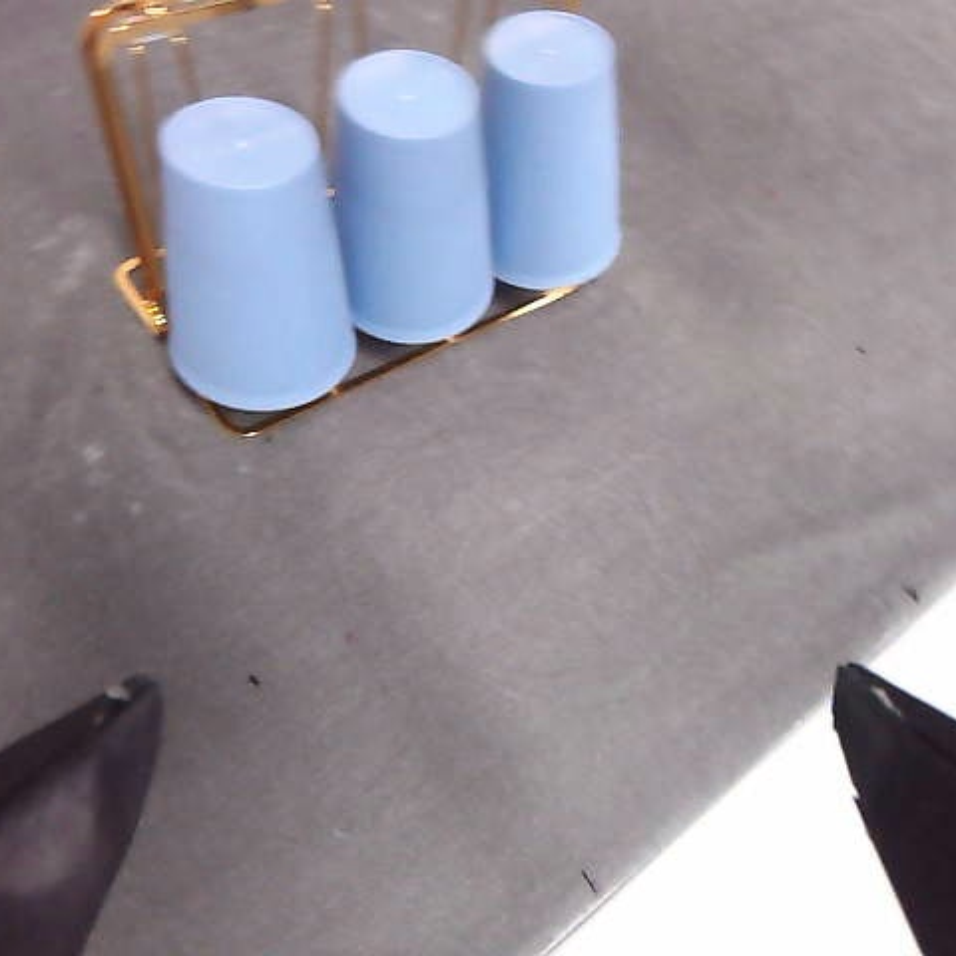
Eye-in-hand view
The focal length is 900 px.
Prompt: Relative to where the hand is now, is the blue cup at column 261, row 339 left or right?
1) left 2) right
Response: 1) left

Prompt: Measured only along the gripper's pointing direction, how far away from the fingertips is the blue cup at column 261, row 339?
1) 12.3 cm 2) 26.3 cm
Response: 2) 26.3 cm

